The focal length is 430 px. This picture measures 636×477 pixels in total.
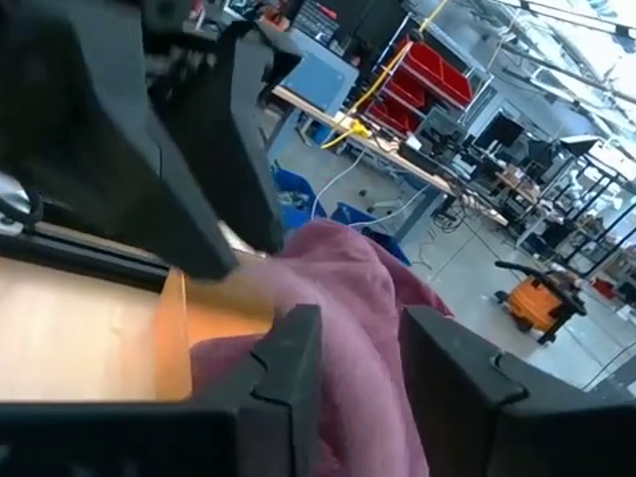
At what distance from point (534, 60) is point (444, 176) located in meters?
3.08

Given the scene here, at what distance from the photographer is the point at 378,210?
3536 mm

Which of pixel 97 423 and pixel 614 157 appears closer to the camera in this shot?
pixel 97 423

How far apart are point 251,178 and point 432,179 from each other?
7.813ft

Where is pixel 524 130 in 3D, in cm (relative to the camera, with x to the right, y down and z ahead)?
(225.9, -118.4, 468.8)

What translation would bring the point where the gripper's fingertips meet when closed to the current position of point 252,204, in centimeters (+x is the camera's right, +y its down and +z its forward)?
(-3.3, -3.1, 3.7)

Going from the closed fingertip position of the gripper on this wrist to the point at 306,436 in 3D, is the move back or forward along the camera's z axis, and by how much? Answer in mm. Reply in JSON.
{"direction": "back", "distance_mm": 32}

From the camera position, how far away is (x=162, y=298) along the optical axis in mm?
338

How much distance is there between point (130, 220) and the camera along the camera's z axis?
0.12 metres

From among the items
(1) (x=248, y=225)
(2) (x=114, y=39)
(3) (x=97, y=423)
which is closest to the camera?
(3) (x=97, y=423)

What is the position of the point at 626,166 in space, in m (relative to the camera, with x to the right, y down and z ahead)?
(3.339, -0.782, 4.608)

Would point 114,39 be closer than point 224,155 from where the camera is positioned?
Yes

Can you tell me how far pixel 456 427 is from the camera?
0.230 ft

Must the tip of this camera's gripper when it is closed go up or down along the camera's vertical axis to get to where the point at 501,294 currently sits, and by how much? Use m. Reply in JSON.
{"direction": "down", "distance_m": 0.491}

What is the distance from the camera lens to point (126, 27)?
107 mm

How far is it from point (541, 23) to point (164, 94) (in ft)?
18.09

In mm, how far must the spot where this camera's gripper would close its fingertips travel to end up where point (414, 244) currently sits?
3671

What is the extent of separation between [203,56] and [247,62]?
17 millimetres

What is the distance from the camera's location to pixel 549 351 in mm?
3466

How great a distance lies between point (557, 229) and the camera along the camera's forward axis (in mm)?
4803

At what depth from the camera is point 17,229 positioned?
0.30 m

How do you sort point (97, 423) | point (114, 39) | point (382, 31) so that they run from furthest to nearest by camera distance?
point (382, 31)
point (114, 39)
point (97, 423)

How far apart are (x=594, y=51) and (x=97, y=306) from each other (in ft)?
18.07

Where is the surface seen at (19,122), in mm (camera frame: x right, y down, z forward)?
(-77, -30, 110)

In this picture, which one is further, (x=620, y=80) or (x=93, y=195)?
(x=620, y=80)

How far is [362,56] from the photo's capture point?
3.30m

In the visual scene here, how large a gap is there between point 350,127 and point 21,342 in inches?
73.80
